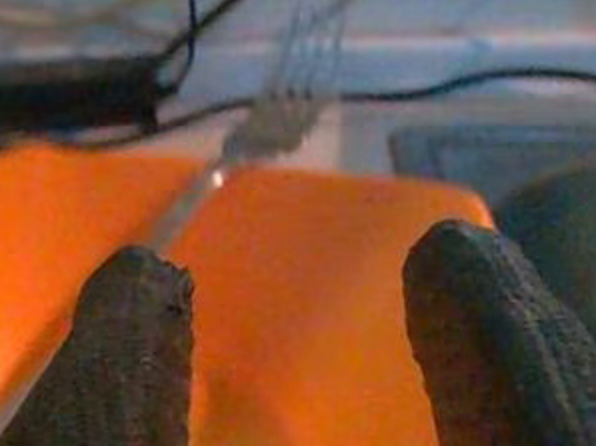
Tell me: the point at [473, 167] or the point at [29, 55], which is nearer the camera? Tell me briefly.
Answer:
Pretty sure it's the point at [473, 167].
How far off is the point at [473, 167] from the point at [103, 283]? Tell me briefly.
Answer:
Straight line: 34.2 centimeters.
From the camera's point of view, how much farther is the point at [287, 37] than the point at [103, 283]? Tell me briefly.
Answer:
The point at [287, 37] sits 40.2 centimeters further back.
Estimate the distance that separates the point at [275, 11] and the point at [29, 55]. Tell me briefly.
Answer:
About 15.7 centimeters.
